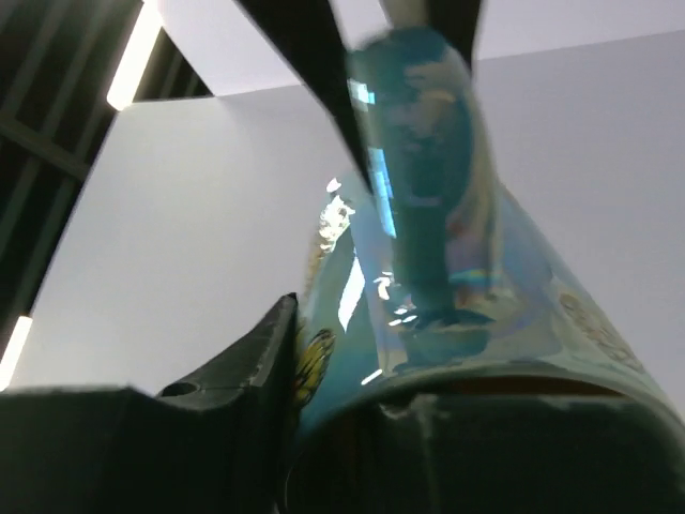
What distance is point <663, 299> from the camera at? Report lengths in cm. ~51.4 centimeters.
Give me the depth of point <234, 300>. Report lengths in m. ~0.583 meters.
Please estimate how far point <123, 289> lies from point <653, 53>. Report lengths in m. ~0.868 meters.
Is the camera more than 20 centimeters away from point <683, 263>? Yes.
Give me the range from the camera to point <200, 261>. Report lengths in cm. ~61.5 centimeters.
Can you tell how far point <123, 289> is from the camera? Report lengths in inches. ~25.2 inches.
